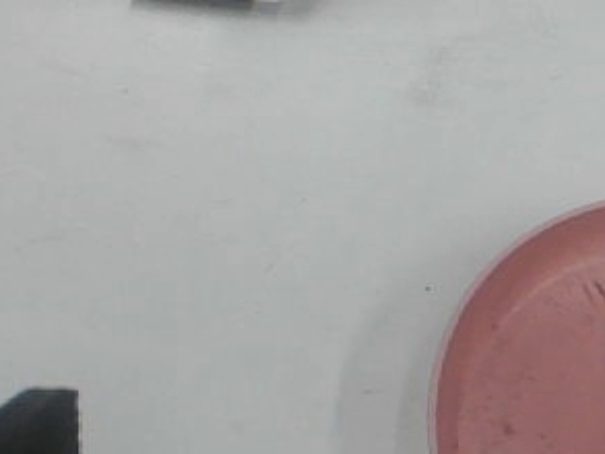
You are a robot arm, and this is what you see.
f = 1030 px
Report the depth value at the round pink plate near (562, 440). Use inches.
14.8 in

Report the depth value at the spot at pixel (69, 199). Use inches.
18.4 in

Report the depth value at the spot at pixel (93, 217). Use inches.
18.1 in

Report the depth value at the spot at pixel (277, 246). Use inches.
17.5 in

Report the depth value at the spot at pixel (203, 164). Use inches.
18.8 in

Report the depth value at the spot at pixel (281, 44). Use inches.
20.7 in

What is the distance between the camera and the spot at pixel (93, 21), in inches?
21.4 in

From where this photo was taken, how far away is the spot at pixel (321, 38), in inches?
20.8 in

